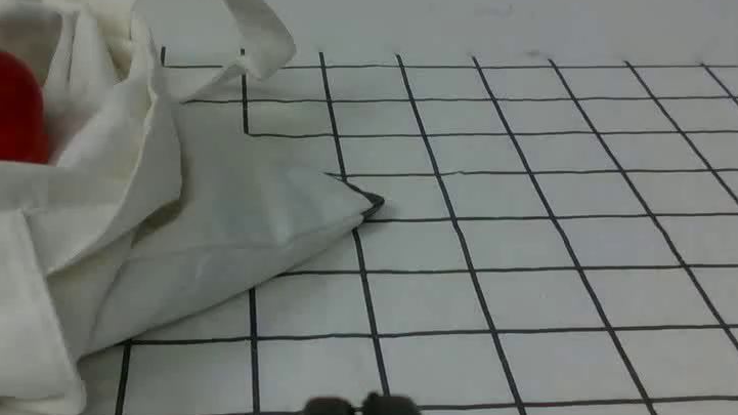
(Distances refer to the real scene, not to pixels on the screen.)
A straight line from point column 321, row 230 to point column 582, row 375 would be 12.2 cm long.
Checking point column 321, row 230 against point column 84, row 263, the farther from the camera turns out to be point column 321, row 230.
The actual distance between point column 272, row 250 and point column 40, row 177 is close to 10.6 cm.
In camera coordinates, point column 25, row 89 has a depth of 33.5 cm.
